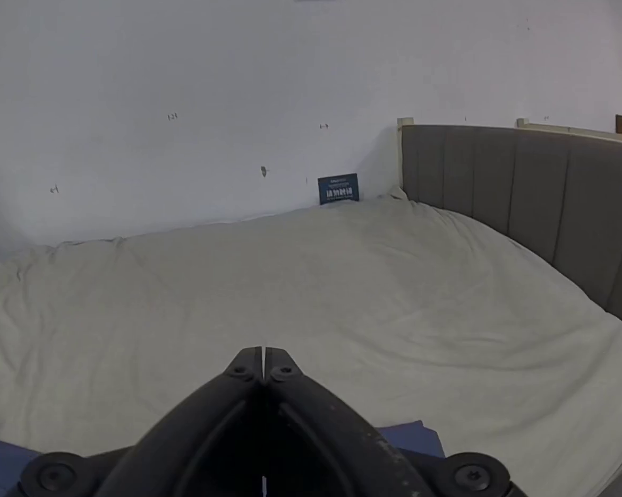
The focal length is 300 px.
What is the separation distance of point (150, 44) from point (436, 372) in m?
1.382

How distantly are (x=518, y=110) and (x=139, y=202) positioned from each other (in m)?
2.015

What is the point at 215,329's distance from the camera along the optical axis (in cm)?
52.8

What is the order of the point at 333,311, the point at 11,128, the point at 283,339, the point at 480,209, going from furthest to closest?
the point at 11,128, the point at 480,209, the point at 333,311, the point at 283,339

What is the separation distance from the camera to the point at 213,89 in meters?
1.030

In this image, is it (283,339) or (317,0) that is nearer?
(283,339)

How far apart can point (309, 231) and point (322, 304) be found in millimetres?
414

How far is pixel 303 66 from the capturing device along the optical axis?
106.9 centimetres

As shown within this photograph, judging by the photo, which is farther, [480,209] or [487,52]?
[487,52]

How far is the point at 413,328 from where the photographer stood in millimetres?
486

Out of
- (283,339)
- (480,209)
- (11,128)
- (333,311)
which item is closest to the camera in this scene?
(283,339)

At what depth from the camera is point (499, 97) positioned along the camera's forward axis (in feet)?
4.217

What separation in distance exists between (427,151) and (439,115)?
1.433ft

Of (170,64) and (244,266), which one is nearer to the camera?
(244,266)

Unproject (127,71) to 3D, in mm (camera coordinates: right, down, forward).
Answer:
(-728, -715, 916)

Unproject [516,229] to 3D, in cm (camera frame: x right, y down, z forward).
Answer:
(49.8, -3.4, 62.7)

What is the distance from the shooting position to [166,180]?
111.9 cm

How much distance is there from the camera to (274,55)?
3.379 ft

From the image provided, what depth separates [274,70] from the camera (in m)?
1.054

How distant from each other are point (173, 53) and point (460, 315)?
127.8cm

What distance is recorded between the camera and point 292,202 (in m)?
1.269

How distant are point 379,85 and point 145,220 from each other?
3.871 feet

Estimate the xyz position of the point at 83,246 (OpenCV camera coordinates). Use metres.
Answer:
(-0.910, 0.013, 0.981)
